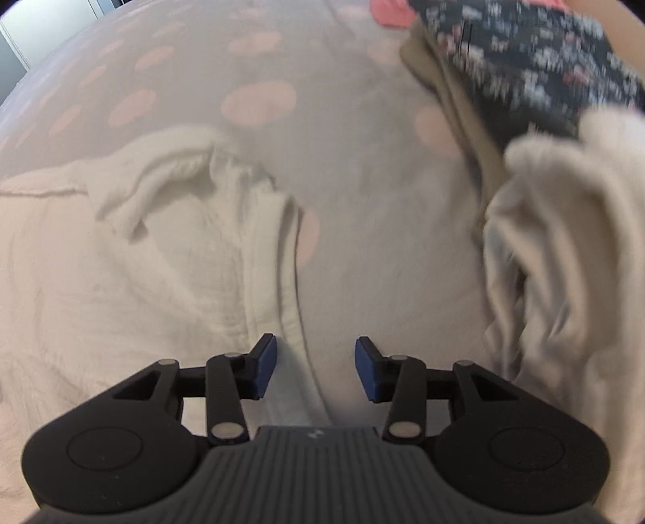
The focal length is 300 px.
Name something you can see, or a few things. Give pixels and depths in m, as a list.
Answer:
- white garment [141, 262]: 0.197 m
- cream garment [564, 241]: 0.082 m

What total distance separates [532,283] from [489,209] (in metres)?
0.042

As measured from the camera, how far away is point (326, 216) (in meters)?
0.201

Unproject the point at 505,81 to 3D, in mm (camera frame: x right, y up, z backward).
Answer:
(120, 124, -138)

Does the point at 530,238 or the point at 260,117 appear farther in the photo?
the point at 260,117

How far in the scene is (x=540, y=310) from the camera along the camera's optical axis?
0.334ft

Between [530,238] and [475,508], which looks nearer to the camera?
[475,508]

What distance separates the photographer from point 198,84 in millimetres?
276

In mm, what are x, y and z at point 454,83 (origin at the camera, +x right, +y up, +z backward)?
(105, 147, -184)

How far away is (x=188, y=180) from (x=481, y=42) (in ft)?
0.855

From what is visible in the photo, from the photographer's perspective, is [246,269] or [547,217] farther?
[246,269]

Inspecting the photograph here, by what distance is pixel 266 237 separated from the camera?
197 millimetres

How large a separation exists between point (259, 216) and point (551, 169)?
17.5 cm

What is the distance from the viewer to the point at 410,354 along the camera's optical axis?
0.166m

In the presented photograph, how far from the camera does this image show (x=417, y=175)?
21.1 centimetres

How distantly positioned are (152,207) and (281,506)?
0.779 feet

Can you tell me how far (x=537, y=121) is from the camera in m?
0.125

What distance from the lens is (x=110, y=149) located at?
251mm
